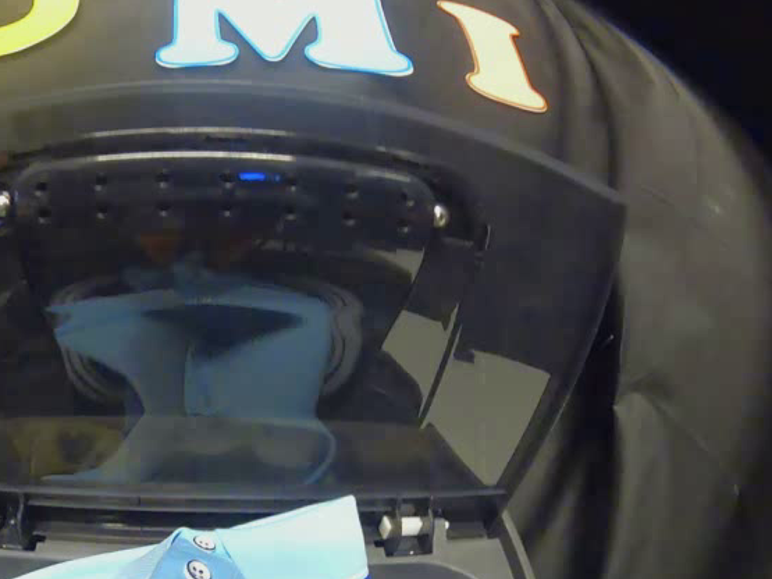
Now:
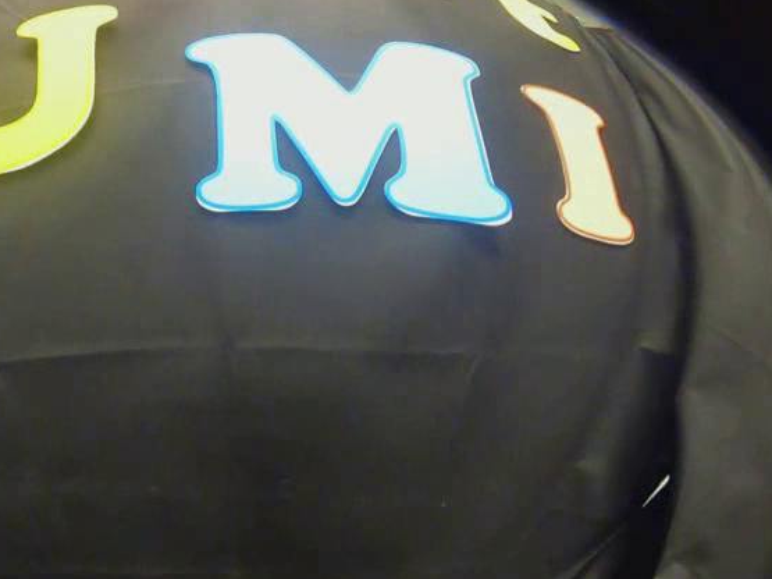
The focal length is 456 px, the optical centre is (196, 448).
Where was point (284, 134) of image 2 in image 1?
[225, 19]
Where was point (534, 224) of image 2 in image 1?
[442, 85]
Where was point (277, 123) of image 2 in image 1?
[219, 13]
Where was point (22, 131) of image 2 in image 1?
[20, 28]
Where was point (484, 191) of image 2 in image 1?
[388, 54]
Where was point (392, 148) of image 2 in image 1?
[311, 27]
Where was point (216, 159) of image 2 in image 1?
[172, 36]
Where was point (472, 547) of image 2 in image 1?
hidden
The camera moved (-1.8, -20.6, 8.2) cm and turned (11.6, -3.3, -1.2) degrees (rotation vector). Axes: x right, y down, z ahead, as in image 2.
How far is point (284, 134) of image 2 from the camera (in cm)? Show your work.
In image 1: (225, 19)
Lens distortion: too large to triangulate
Depth by eye ≈ 35.9 cm
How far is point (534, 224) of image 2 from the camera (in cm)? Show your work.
In image 1: (442, 85)
Lens distortion: too large to triangulate
Depth by eye ≈ 36.4 cm
